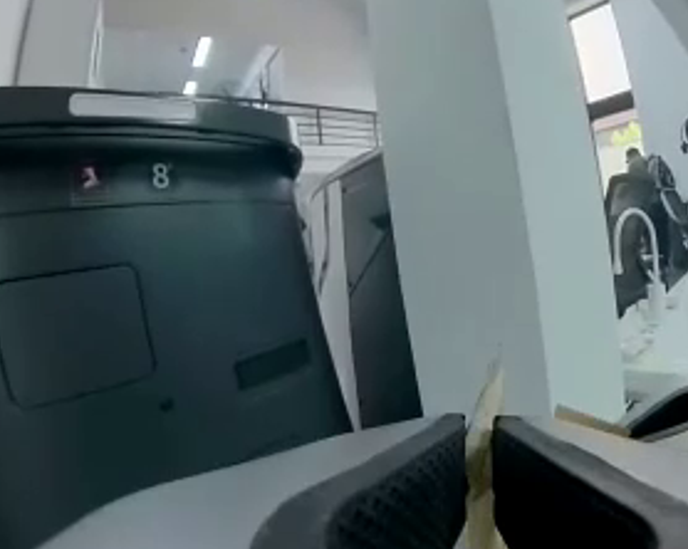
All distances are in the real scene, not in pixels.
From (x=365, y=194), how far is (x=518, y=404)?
0.581 meters

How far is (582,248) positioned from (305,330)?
1.320 feet

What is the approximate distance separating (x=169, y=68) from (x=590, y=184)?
21.281 feet

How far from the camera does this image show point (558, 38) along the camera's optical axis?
37.9 cm

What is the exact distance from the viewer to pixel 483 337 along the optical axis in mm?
422

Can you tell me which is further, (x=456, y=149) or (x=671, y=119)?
(x=671, y=119)

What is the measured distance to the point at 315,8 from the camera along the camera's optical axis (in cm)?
508.0

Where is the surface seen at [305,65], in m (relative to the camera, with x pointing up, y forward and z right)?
(3.194, 5.462, -0.754)

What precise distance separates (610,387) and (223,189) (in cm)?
58.2

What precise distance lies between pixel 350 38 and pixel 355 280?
19.461 ft

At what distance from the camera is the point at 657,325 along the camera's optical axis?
2.609 feet

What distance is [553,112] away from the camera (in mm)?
362

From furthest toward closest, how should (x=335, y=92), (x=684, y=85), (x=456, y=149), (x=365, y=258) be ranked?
(x=335, y=92) → (x=684, y=85) → (x=365, y=258) → (x=456, y=149)

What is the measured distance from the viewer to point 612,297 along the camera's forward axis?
42.3 cm

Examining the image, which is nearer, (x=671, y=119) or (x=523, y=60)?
(x=523, y=60)

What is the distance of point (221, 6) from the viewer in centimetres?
474.4

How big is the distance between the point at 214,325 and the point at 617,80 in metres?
5.871

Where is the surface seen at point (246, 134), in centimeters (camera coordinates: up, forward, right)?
(16.7, 45.8, -12.6)

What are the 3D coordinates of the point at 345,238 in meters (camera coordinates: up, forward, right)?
(0.088, 0.934, 0.001)

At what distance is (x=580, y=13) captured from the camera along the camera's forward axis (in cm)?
392.8

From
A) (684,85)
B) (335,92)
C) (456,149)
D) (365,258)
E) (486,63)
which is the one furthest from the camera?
(335,92)

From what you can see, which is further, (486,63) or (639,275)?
(639,275)

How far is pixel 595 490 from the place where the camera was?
5.9 centimetres
